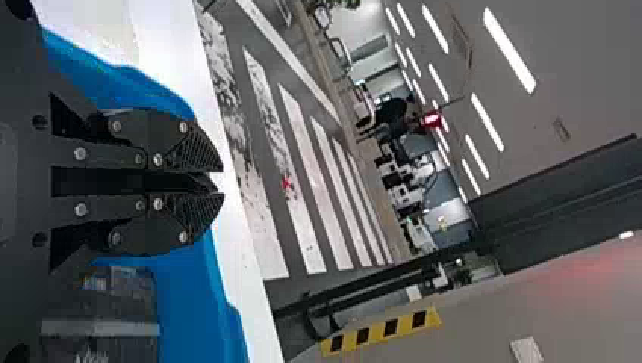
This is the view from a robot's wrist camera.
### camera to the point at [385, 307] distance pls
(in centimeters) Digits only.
420.3

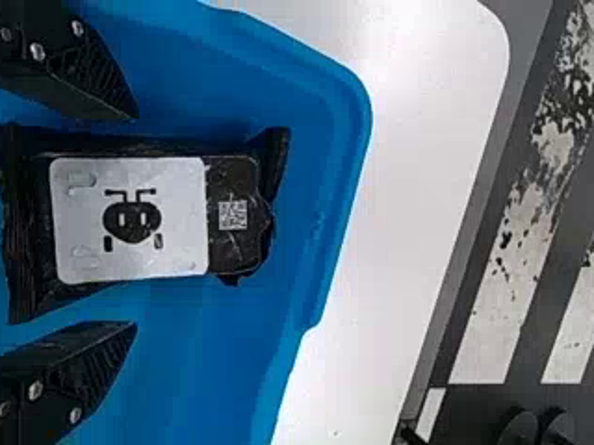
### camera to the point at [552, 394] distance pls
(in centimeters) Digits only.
215.3

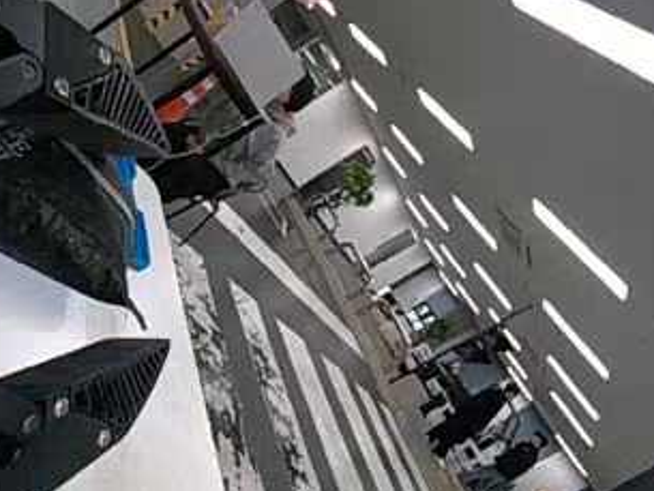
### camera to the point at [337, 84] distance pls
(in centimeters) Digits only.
768.4

